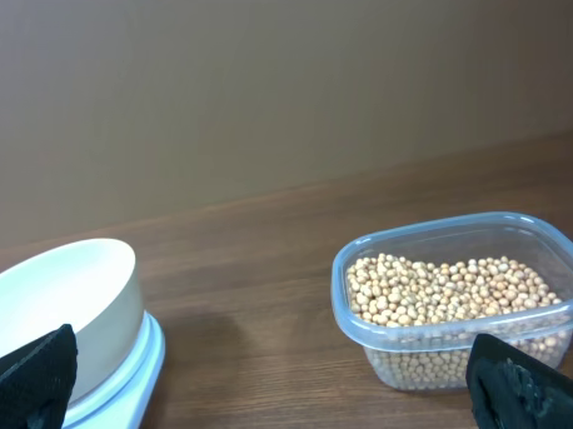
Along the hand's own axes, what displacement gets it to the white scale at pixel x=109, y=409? left 123 millimetres / down 193 millimetres / forward 136 millimetres
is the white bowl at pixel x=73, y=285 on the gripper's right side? no
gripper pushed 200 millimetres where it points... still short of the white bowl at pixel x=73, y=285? yes
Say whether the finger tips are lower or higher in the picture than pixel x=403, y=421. higher
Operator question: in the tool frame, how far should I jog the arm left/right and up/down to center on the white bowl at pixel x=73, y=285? left 197 millimetres / down 165 millimetres
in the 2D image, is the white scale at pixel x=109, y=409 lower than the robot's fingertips yes
